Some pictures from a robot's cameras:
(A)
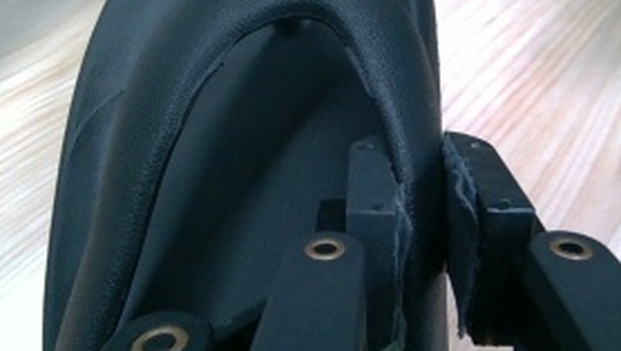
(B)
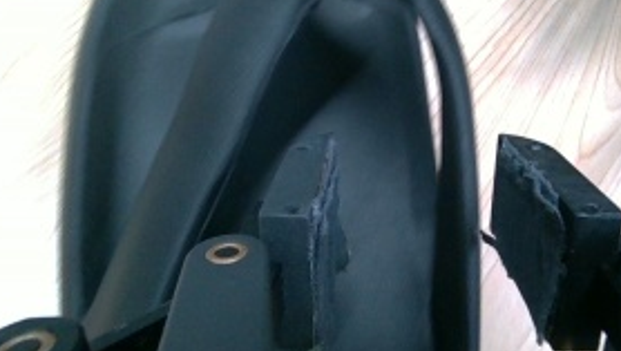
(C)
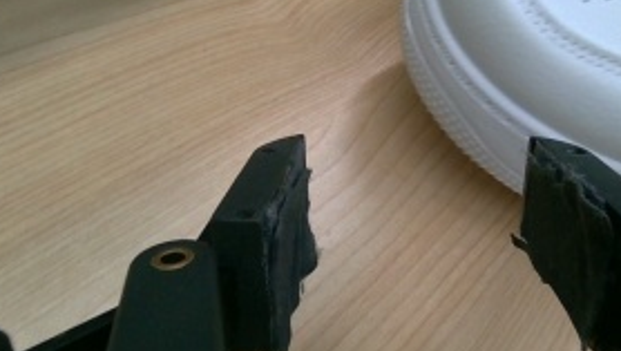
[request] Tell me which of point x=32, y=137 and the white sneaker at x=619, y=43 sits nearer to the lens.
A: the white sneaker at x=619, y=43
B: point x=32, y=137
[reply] A
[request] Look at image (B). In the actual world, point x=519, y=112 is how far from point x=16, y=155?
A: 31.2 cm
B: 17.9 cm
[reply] B
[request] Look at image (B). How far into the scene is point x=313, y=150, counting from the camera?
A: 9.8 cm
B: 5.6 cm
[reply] A
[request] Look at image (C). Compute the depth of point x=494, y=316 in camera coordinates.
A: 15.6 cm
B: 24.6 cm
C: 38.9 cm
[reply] A
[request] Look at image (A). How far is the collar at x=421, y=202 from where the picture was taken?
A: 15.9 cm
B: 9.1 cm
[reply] B
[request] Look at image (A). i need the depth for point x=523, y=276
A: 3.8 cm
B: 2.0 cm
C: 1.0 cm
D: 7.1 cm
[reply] D
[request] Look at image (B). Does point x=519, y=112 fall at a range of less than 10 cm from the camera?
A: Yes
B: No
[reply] B
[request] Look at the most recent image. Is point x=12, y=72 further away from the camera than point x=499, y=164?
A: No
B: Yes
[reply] B
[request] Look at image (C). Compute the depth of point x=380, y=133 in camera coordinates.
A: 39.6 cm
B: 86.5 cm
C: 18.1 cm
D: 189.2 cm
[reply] C
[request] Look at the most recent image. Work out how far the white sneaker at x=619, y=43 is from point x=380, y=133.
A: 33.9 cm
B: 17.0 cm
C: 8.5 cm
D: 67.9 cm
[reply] C
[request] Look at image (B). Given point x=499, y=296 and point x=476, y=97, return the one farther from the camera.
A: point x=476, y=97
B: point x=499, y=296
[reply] A
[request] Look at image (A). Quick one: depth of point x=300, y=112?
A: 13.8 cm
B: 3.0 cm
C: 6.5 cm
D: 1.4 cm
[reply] A
